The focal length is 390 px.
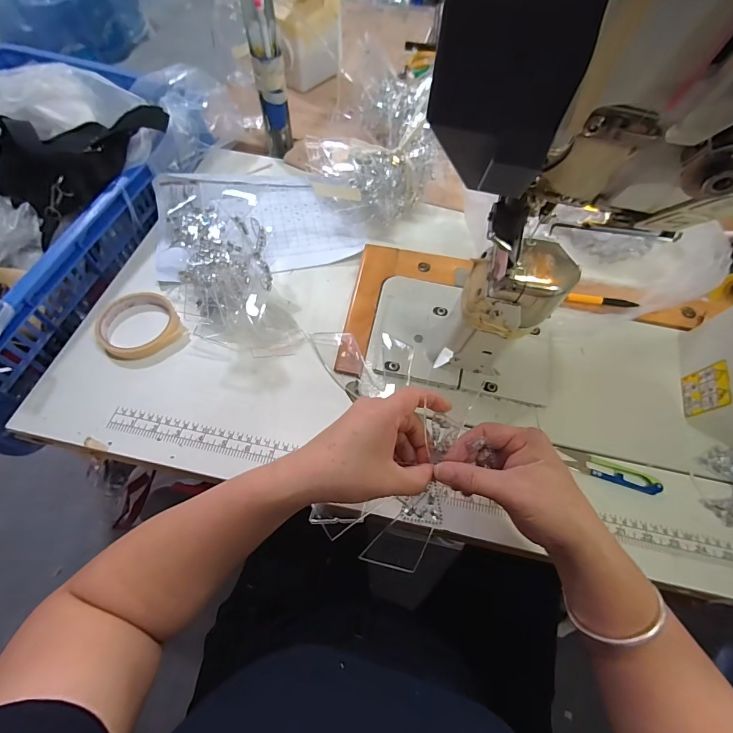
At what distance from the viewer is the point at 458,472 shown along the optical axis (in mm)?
291

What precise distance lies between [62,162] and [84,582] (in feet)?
1.61

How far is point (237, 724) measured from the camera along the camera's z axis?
0.21 m

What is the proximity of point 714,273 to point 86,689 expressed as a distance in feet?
2.34

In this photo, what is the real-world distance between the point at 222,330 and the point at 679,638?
497 mm

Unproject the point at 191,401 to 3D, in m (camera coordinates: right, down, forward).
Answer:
(-0.194, 0.038, 0.426)

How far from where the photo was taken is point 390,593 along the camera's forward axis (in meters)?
0.55

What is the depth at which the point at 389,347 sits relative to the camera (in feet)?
1.48

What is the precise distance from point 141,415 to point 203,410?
0.215ft

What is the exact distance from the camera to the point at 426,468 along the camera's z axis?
291 mm

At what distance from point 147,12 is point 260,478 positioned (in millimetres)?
2787

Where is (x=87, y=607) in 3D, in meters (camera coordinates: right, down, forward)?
(-0.190, 0.165, 0.263)

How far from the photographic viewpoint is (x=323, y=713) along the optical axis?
22.4 centimetres

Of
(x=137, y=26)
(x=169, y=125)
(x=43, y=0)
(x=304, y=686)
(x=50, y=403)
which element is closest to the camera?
(x=304, y=686)

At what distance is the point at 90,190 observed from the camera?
488 millimetres

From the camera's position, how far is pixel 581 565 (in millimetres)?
263

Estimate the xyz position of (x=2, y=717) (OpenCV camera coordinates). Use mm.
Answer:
(-189, 182, 200)

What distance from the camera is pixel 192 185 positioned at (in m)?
0.57

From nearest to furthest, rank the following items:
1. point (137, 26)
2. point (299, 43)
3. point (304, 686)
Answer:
point (304, 686), point (299, 43), point (137, 26)

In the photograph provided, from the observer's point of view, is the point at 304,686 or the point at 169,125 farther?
the point at 169,125

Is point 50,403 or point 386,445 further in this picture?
point 50,403

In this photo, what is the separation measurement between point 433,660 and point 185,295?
0.56 m
